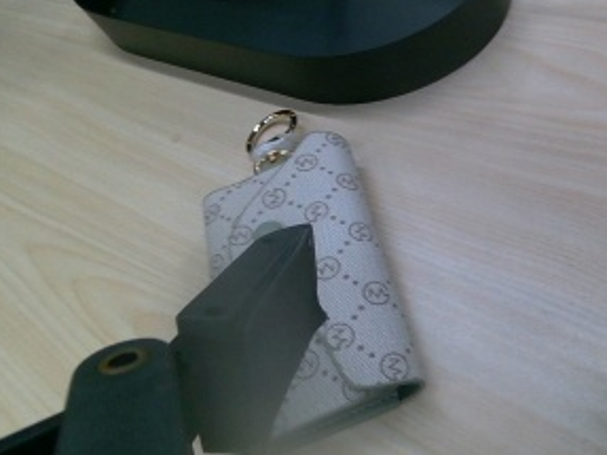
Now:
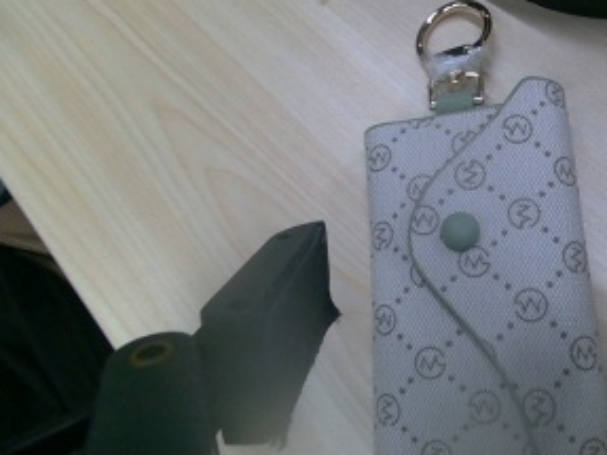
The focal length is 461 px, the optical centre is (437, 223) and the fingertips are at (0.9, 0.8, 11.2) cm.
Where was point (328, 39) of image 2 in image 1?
[181, 162]
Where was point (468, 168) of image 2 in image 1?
[272, 194]
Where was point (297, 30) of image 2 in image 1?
[155, 163]
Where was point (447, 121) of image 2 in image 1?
[261, 177]
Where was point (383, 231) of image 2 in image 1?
[216, 261]
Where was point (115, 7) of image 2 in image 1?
out of view
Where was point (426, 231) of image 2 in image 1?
[242, 242]
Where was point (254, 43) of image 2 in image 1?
[120, 179]
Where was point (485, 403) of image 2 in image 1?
[304, 357]
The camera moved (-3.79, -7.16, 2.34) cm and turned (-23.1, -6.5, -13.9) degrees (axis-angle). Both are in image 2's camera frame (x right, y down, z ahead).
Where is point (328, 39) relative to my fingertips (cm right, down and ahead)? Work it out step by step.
Same point in image 1: (181, 162)
Lens distortion: small
Corrected for the turn = (181, 162) rotated by (23.1, 6.5, 13.9) degrees = (256, -104)
Shift in y = -104 − 39 = -143 px
Pixels from centre = -104 − 223 = -327 px
Depth = (focal length × move down − pixels from centre × move ahead) / shift = (461 × (-7.16) − (-327) × 2.34) / (-143) = (-3300.76 − (-765.18)) / (-143) = -2535.58 / (-143) = 17.7 cm
Right of the camera = (x − centre x) × depth / focal length = (328 − 437) × 17.7 / 461 = -4.2 cm
Down from the camera = (y − centre y) × depth / focal length = (39 − 223) × 17.7 / 461 = -7.1 cm
Offset = (right, down, depth) − fingertips = (-4.2, -7.1, 17.7) − (0.9, 0.8, 11.2) = (-5.1, -7.9, 6.5) cm
Between the fingers? no
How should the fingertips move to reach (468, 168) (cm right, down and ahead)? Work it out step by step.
Same point in image 1: (272, 194)
Lens distortion: small
Corrected for the turn = (272, 194) rotated by (23.1, 6.5, 13.9) degrees = (348, -41)
Shift in y = -41 − 168 = -209 px
Pixels from centre = -41 − 223 = -264 px
Depth = (focal length × move down − pixels from centre × move ahead) / shift = (461 × (-7.16) − (-264) × 2.34) / (-209) = (-3300.76 − (-617.76)) / (-209) = -2683 / (-209) = 12.8 cm
Right of the camera = (x − centre x) × depth / focal length = (468 − 437) × 12.8 / 461 = 0.9 cm
Down from the camera = (y − centre y) × depth / focal length = (168 − 223) × 12.8 / 461 = -1.5 cm
Offset = (right, down, depth) − fingertips = (0.9, -1.5, 12.8) − (0.9, 0.8, 11.2) = (0.0, -2.3, 1.6) cm
Between the fingers? no
